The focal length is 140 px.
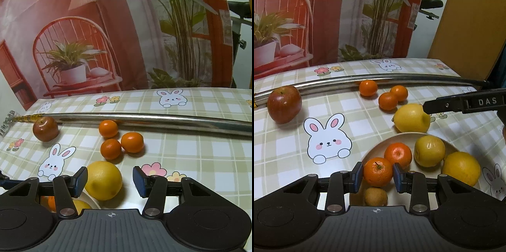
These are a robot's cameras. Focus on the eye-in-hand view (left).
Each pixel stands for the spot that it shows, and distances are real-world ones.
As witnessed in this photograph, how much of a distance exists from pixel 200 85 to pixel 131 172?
57.9 centimetres

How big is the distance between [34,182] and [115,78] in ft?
2.268

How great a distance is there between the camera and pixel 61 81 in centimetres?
75.3

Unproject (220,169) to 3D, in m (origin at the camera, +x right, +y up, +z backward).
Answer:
(0.170, -0.072, -0.209)

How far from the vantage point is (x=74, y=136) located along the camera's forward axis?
0.365 meters

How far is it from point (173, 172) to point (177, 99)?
0.765 feet

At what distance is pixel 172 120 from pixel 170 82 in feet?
1.421

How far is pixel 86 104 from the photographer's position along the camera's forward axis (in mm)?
486

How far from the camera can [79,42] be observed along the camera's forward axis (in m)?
0.581

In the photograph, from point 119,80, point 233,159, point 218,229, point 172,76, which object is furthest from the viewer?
point 119,80

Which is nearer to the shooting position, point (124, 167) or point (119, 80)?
point (124, 167)

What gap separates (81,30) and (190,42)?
0.483 m

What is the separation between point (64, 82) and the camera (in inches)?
29.73

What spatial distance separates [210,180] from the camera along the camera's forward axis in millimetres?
202

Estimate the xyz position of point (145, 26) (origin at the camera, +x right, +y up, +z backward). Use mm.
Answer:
(93, 416, -498)

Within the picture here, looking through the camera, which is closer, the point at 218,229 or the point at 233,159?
the point at 218,229

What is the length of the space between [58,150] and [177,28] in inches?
24.62

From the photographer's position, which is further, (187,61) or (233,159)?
(187,61)

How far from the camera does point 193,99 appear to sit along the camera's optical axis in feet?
1.234

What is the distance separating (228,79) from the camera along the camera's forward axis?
549 millimetres

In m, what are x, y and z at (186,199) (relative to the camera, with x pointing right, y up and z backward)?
(0.032, -0.038, -0.064)

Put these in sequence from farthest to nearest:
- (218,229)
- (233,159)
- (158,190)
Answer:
(233,159), (158,190), (218,229)

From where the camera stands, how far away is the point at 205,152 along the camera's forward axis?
0.792ft
